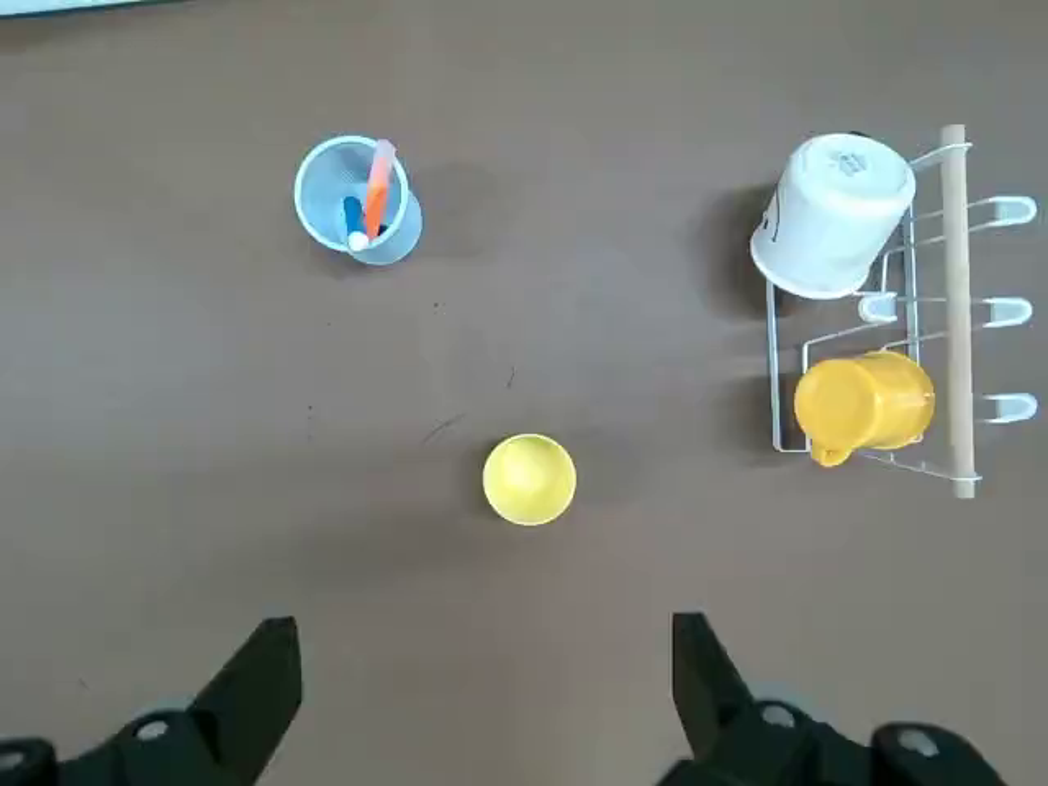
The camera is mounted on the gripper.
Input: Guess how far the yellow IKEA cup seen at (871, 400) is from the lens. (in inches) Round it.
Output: 17
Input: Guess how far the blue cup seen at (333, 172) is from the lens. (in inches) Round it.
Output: 21
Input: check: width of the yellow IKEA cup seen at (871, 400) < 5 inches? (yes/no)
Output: yes
